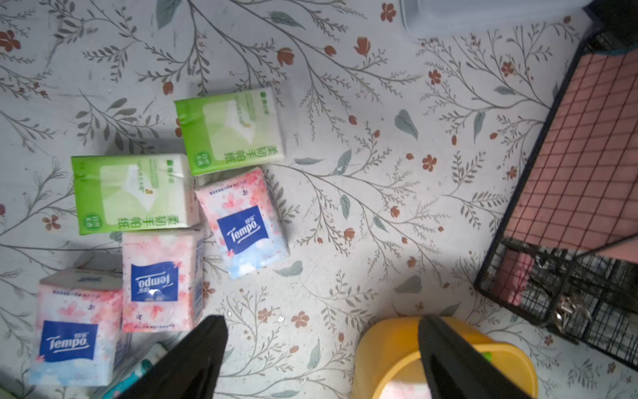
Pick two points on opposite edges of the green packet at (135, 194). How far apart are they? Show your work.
True size: about 5.1 cm
Edge pixels: (132, 155), (138, 229)
Size in pixels = sqrt((138 - 132)^2 + (229 - 155)^2) = 74 px
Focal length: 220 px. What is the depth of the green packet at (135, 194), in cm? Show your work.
Depth = focal length * true size / size in pixels = 220 * 5.1 / 74 = 15.2 cm
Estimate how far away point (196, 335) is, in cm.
7.9
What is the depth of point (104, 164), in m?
0.16
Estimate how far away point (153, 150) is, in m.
0.19
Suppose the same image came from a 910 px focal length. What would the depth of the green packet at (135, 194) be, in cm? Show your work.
Depth = focal length * true size / size in pixels = 910 * 5.1 / 74 = 62.7 cm
